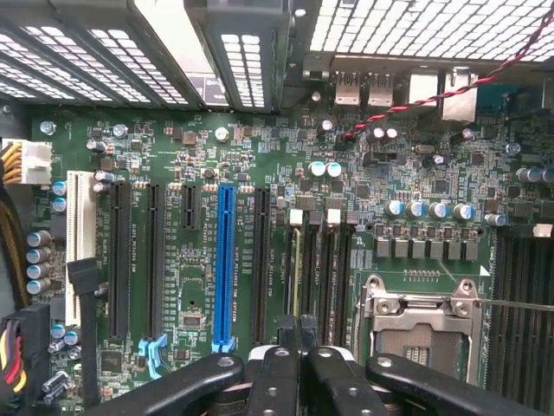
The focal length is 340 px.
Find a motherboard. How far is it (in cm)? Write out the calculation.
Pixel: (223, 223)
Edge pixels: (33, 260), (495, 256)
Size in the image = √((495 − 33)² + (260 − 256)²) = 462 px
True size ≈ 27.0 cm
Depth = focal length × true size ÷ size in the image = 340 × 27.0 ÷ 462 = 19.9 cm
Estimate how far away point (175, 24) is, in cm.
10.4
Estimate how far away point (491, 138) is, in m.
0.198
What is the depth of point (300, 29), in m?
0.138
